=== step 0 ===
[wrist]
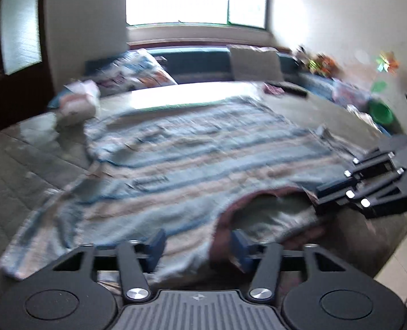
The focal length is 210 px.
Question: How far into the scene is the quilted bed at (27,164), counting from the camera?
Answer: That's 29.7 cm.

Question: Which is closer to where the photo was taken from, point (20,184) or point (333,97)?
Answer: That would be point (20,184).

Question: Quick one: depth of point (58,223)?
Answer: Its depth is about 19.8 cm.

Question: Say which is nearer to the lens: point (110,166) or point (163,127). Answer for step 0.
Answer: Point (110,166) is nearer.

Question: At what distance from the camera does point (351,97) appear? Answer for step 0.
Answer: 155.8 cm or so.

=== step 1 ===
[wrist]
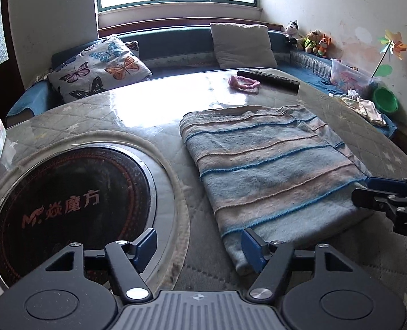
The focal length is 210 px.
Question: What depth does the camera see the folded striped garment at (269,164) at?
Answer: 21.8 cm from the camera.

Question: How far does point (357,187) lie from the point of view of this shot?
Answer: Roughly 18.3 cm from the viewpoint.

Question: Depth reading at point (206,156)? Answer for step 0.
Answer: About 31.7 cm from the camera.

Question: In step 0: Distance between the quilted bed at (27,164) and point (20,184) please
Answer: About 6.7 cm apart.

